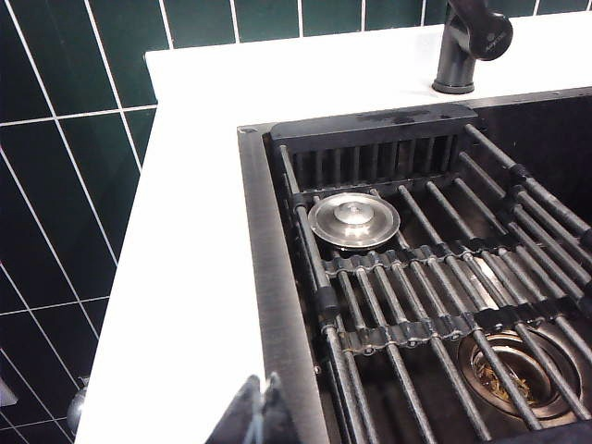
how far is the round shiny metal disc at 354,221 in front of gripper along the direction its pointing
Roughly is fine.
Approx. 27 centimetres.
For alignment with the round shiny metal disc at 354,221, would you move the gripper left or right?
I'd say right.
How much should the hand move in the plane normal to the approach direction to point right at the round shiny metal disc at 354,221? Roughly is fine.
Shift 5 centimetres to the right and 11 centimetres down.
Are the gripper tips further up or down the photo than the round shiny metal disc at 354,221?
The gripper tips are further down in the photo.
